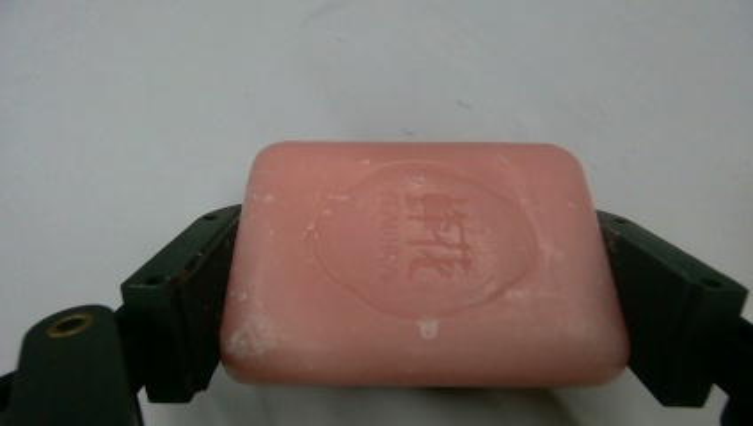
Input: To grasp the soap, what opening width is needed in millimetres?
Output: 49 millimetres
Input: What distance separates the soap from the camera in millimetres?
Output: 70 millimetres
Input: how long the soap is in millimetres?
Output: 72 millimetres
